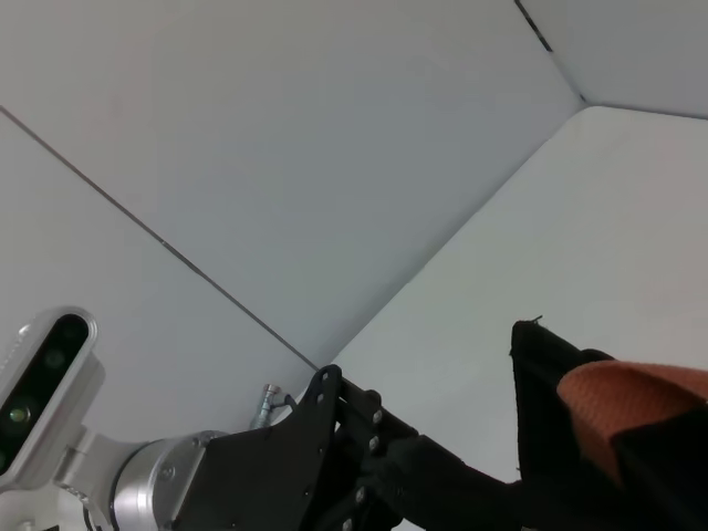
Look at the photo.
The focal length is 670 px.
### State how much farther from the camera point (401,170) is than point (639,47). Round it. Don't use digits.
eleven centimetres

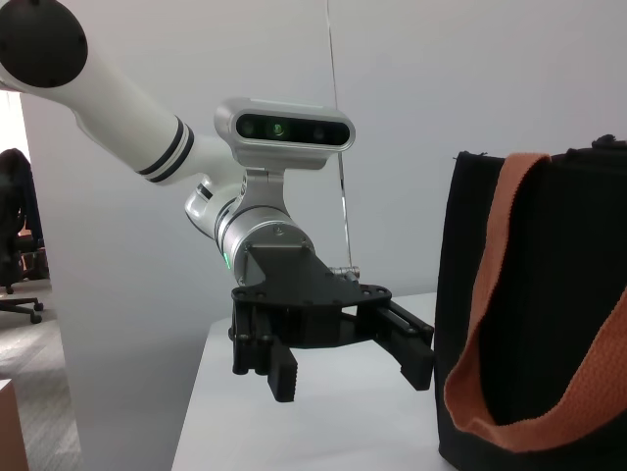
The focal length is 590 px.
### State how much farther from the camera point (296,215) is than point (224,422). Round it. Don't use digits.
thirty-one centimetres

